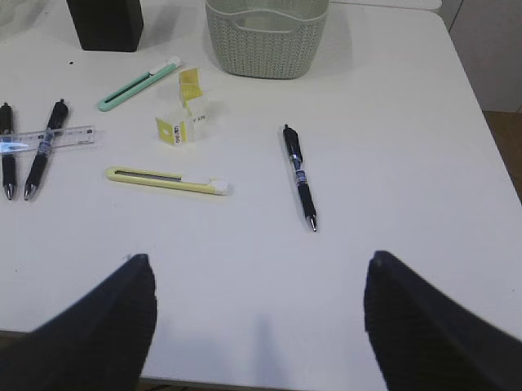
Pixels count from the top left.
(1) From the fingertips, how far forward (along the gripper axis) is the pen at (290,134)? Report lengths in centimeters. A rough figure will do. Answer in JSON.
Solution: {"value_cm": 34}
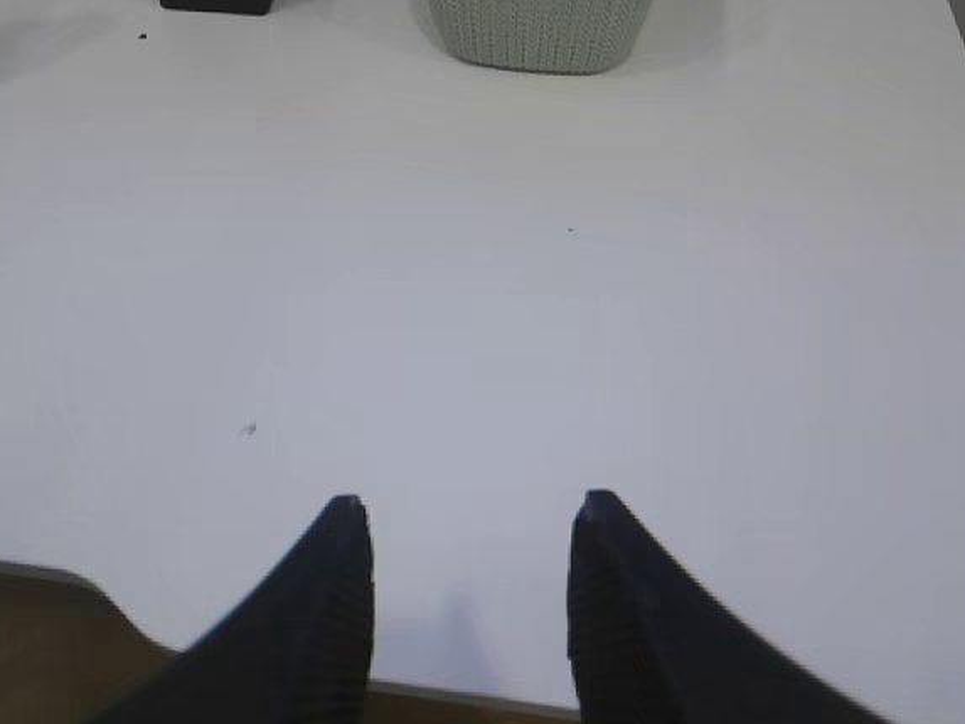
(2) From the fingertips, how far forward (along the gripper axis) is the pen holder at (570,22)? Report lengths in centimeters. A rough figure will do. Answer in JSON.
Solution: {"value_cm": 42}
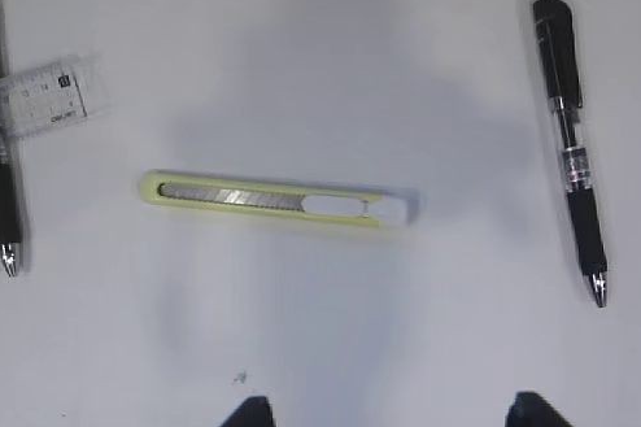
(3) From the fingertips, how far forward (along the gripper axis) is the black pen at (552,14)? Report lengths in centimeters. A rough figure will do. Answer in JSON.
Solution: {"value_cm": 20}
